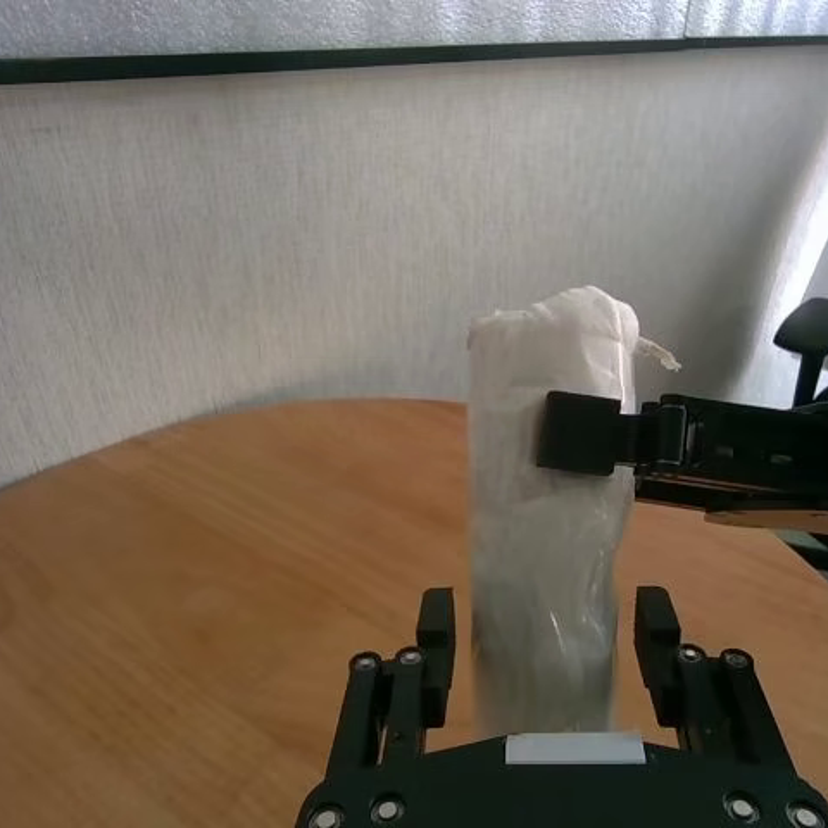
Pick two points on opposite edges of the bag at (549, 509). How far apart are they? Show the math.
Physical span ≈ 3.8 cm
Edge pixels: (470, 509), (630, 509)
Span in pixels = 630 − 470 = 160 px
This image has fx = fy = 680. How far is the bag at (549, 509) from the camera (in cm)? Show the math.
Distance = focal length × physical span / span in pixels = 680 × 3.8 / 160 = 16.1 cm
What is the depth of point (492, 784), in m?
0.100
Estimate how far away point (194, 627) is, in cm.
36.0
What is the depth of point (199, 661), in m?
0.342
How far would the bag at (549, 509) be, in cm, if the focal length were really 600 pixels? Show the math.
Distance = focal length × physical span / span in pixels = 600 × 3.8 / 160 = 14.2 cm
